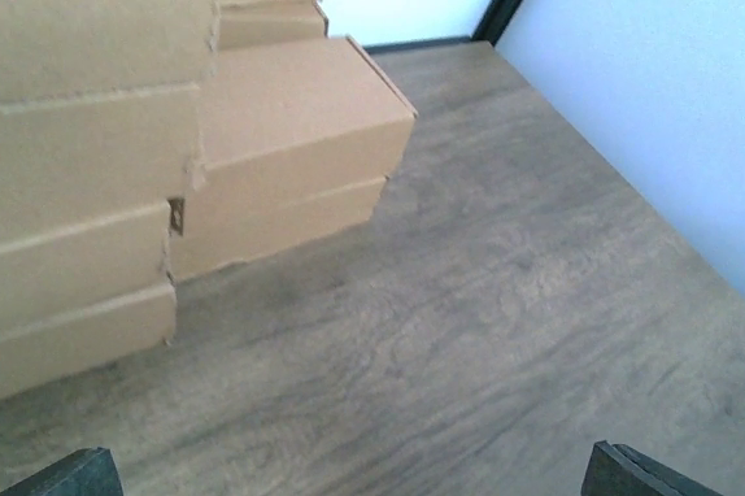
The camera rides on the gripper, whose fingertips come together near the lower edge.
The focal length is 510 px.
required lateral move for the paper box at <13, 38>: left
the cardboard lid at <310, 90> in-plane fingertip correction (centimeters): left 2.6 and up 5.2
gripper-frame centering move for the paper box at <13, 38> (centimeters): left 9.3 and up 7.7
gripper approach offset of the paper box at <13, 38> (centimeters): 8.2
